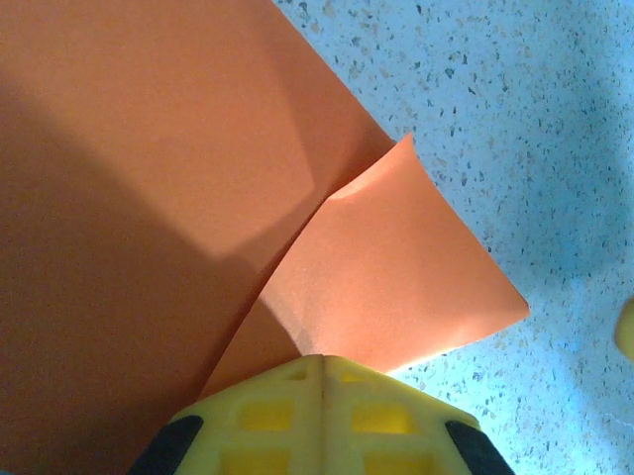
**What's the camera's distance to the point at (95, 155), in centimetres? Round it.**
7 centimetres

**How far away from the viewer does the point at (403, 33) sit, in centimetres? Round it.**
11 centimetres

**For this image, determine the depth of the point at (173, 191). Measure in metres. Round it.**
0.08 metres

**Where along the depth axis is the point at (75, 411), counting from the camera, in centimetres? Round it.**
7 centimetres

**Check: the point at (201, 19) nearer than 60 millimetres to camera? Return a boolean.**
False

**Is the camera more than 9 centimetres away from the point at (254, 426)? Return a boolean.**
False

